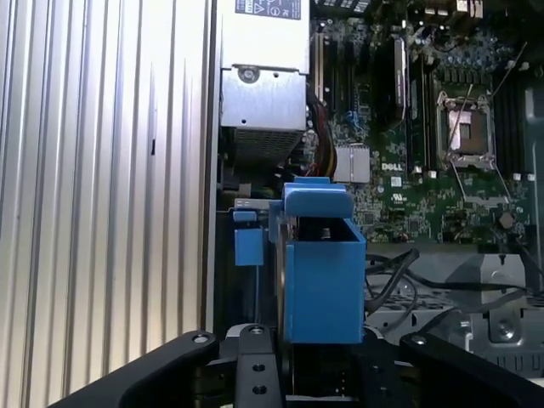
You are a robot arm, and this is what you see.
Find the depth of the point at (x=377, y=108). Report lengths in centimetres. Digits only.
38.8
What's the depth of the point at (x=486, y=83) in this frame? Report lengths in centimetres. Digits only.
43.4
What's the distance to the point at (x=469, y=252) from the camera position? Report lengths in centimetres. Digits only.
42.4
